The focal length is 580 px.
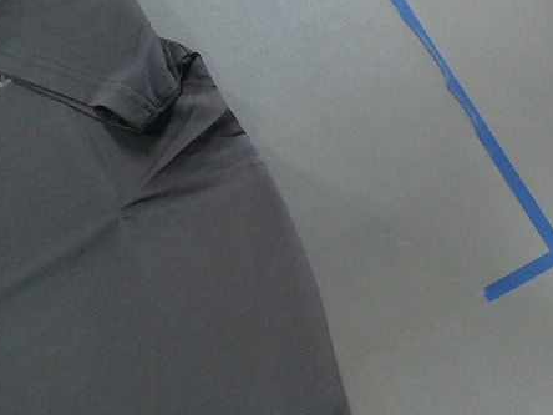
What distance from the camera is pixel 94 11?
470 mm

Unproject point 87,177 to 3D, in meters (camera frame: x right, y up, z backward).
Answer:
(-0.138, 0.022, -0.436)

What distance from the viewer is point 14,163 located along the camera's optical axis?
1.465 ft

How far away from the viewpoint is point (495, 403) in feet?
1.177

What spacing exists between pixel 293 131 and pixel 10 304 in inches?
9.23

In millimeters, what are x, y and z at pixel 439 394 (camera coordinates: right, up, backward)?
(105, -121, -365)

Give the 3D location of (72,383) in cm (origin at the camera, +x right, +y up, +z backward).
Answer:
(-13.7, -11.9, -40.0)

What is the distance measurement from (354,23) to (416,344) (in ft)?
0.795

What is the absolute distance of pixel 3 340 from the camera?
414mm

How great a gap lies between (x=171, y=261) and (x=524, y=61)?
0.963 ft

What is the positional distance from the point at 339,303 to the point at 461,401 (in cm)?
10.1

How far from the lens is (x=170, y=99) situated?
0.442 m

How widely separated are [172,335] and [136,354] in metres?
0.027

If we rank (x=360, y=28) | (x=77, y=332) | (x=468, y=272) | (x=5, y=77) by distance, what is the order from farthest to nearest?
(x=5, y=77) > (x=360, y=28) > (x=77, y=332) > (x=468, y=272)

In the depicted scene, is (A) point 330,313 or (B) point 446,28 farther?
(B) point 446,28

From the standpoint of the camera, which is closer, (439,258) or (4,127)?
(439,258)

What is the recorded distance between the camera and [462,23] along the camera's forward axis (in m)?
0.425

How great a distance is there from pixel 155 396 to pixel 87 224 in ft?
0.431

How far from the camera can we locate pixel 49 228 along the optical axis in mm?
430

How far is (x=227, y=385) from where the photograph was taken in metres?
0.384

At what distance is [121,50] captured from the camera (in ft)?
1.502

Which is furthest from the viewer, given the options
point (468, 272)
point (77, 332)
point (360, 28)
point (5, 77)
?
point (5, 77)
